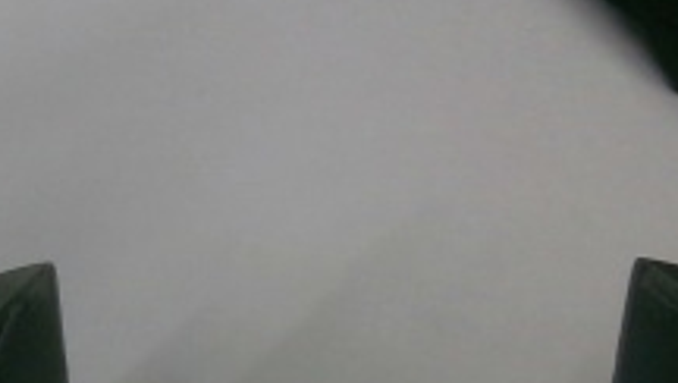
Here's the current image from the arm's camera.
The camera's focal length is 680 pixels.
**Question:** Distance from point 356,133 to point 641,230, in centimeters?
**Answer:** Approx. 7 cm.

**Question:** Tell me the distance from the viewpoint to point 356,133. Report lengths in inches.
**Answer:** Approx. 7 in.

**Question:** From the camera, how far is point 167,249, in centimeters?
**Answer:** Approx. 14 cm.

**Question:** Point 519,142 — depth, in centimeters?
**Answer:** Approx. 18 cm.

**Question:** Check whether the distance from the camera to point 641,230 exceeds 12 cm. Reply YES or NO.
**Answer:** YES.

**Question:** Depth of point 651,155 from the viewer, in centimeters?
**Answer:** Approx. 19 cm.

